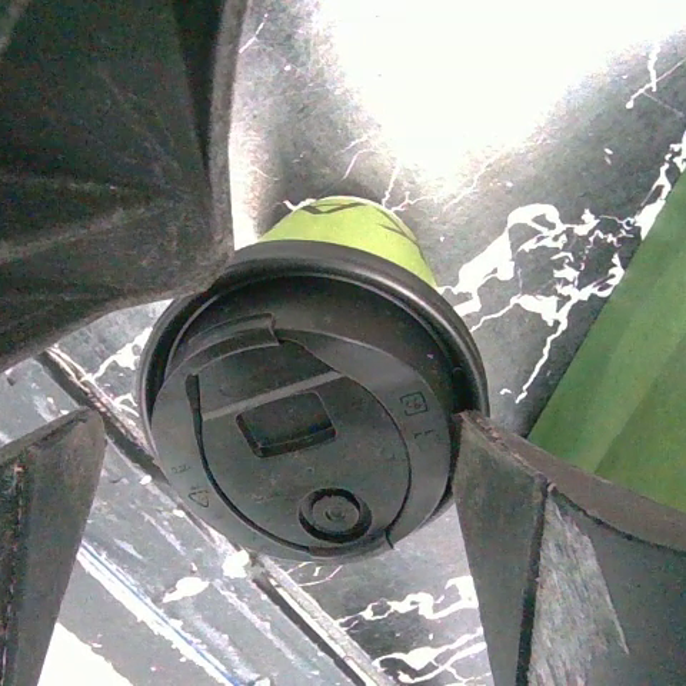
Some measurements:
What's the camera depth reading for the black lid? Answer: 0.132 meters.
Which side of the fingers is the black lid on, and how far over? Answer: 0.010 meters right to line up with the black lid.
